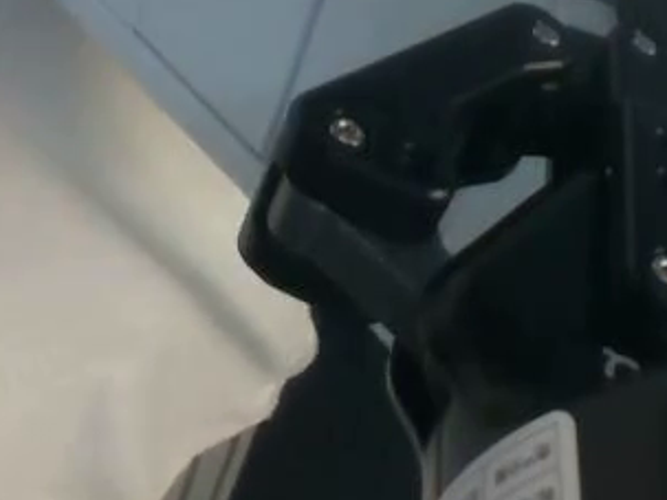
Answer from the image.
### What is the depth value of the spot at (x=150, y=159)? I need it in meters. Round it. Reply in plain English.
From the viewpoint of this photo, the spot at (x=150, y=159) is 0.72 meters away.

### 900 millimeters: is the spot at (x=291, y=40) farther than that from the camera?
No.

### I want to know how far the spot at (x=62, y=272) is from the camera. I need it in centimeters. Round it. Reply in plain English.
In camera coordinates, the spot at (x=62, y=272) has a depth of 75 centimeters.

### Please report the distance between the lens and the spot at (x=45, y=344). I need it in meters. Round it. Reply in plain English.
In this image, the depth of the spot at (x=45, y=344) is roughly 0.79 meters.

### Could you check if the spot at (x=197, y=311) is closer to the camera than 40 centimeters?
No.

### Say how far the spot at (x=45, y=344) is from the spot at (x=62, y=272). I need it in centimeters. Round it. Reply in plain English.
distance from the spot at (x=45, y=344) to the spot at (x=62, y=272) is roughly 6 centimeters

